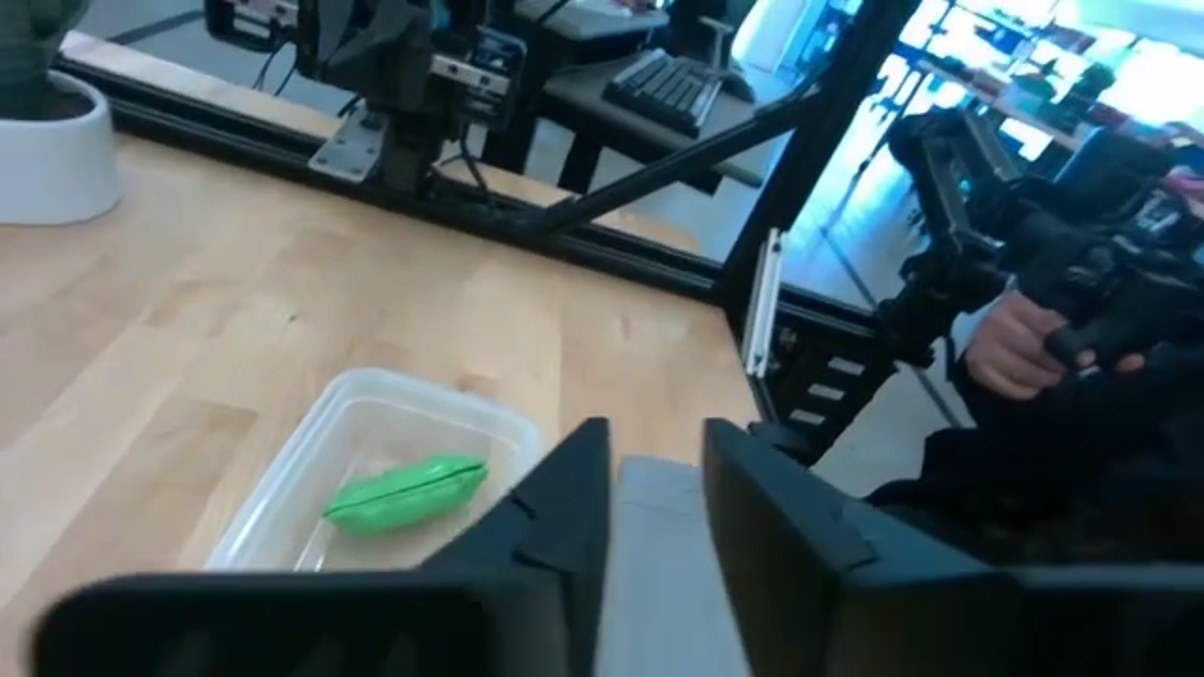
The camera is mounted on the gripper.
- Need depth of the green pod seen at column 407, row 493 from the camera. Report lengths in inches.
= 12.7
- Does a 1.9 inches opening suffice to grasp the green pod seen at column 407, row 493 across its width?
= Yes.
- How much does the green pod seen at column 407, row 493 measure along its longest side (inches)?
= 3.4
